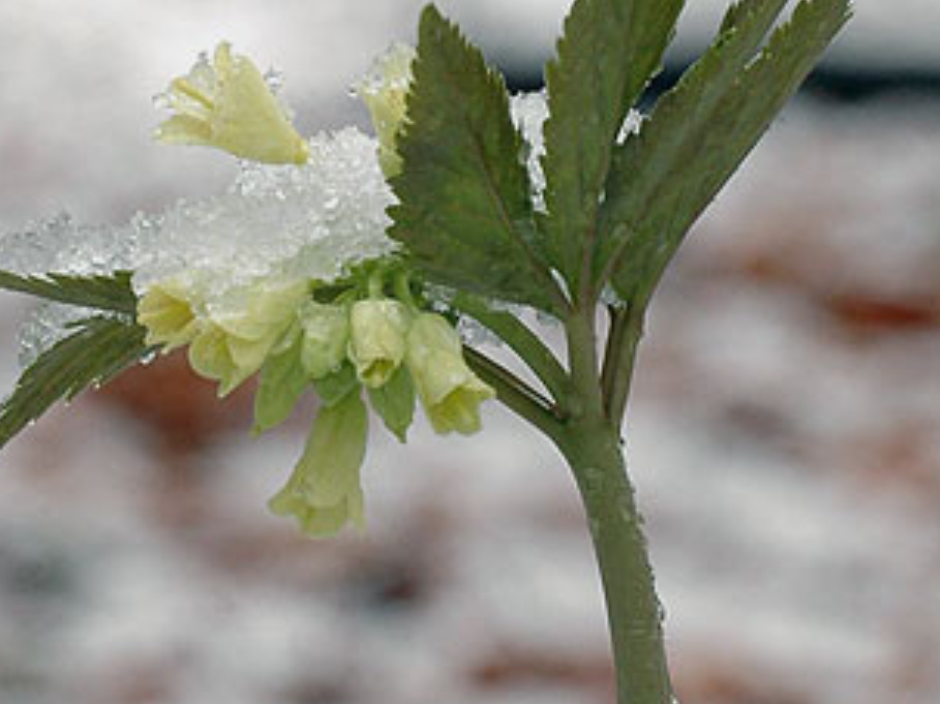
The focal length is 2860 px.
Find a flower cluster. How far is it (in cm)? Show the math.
Location: (308, 311)
Edge pixels: (221, 44), (358, 522)
Size in pixels = √((358 − 221)² + (522 − 44)²) = 497 px
Real size ≈ 6.0 cm
Distance from the camera = focal length × real size ÷ size in pixels = 2860 × 6.0 ÷ 497 = 34.5 cm
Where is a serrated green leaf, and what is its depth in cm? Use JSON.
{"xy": [699, 103], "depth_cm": 33.5}
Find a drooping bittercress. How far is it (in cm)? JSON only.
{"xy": [451, 262], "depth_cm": 33.8}
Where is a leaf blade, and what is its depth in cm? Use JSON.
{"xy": [609, 66], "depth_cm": 33.7}
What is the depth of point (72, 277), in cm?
36.2
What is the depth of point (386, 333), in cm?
33.9
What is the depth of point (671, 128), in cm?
33.7
